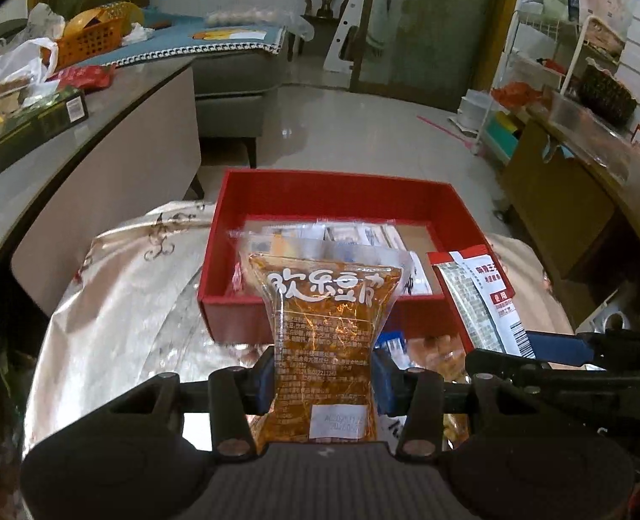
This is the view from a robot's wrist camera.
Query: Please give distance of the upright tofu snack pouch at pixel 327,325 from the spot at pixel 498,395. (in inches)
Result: around 3.2 in
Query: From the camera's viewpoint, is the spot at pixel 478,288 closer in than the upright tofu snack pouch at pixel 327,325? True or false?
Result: false
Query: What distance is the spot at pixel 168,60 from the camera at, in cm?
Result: around 54.0 cm
